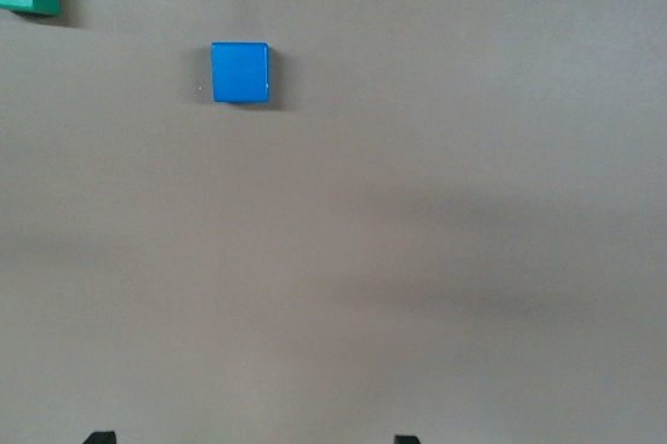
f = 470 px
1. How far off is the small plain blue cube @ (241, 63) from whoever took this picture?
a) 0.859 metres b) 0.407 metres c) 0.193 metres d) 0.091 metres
b
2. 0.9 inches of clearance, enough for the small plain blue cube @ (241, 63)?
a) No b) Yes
a
